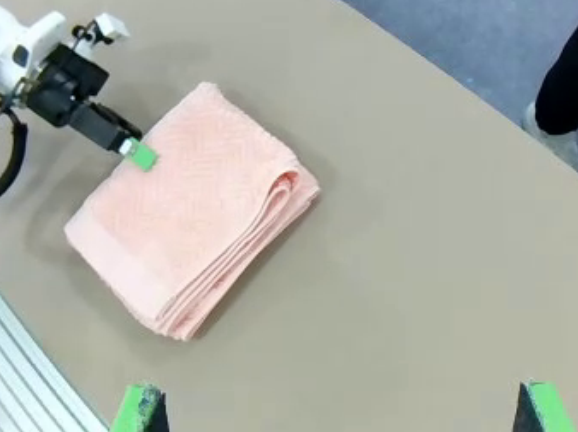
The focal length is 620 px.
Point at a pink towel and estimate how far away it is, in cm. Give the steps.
Pixel: (170, 234)
Edge pixels: (116, 293), (262, 130)
Size in the image = sqrt((262 - 116)^2 + (293 - 130)^2) = 219 px
True size: about 24.8 cm
Distance = focal length * true size / size in the image = 620 * 24.8 / 219 = 70.2 cm
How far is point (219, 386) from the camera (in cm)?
69.2
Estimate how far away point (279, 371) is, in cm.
68.7
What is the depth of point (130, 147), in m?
0.687
